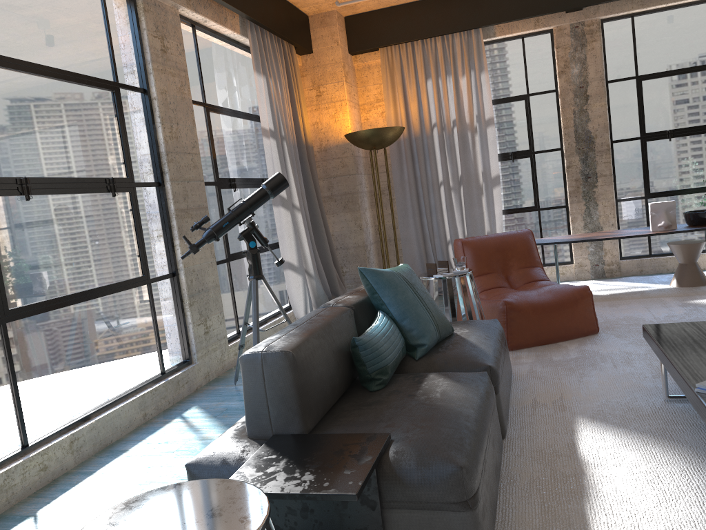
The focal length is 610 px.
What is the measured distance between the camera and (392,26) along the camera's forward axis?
6.69 meters

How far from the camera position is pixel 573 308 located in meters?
4.27

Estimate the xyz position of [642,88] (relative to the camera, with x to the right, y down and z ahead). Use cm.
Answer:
(301, -183, 635)

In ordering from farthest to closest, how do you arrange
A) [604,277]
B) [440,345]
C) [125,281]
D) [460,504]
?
[604,277]
[125,281]
[440,345]
[460,504]

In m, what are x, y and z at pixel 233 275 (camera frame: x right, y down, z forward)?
(-0.99, 0.09, 5.06)

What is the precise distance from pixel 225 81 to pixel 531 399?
3663 mm

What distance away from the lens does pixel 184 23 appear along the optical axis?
468 cm

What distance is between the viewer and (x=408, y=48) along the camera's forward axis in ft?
22.2

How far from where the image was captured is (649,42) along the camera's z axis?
247 inches

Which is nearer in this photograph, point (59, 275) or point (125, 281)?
point (59, 275)

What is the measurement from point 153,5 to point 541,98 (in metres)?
4.20

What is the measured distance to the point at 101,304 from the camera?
3.51 metres

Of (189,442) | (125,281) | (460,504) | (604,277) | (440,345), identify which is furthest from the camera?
(604,277)

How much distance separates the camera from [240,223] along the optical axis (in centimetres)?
387

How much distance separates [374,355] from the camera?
251 centimetres

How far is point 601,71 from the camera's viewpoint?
20.8ft

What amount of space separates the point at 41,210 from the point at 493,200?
469cm

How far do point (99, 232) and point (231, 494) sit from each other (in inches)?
97.3

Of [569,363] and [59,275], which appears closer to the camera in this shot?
[59,275]

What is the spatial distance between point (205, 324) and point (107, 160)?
1364 mm

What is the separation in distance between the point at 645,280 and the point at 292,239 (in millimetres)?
3542

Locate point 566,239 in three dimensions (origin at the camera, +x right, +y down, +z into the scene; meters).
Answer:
(2.07, -0.25, 5.93)

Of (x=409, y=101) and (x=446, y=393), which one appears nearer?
(x=446, y=393)
